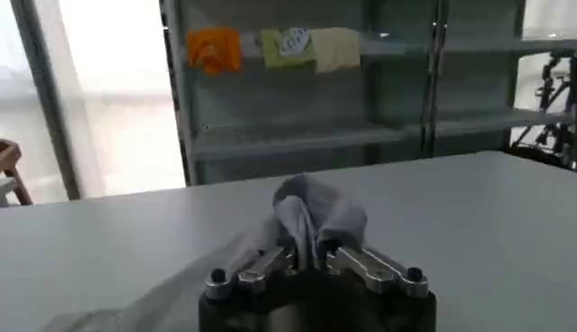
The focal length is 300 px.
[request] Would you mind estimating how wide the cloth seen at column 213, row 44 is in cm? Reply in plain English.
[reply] To fit around the cloth seen at column 213, row 44, the fingers should spread 17.8 cm.
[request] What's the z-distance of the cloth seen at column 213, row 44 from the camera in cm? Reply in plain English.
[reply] The camera sees the cloth seen at column 213, row 44 at a depth of 101.4 cm.
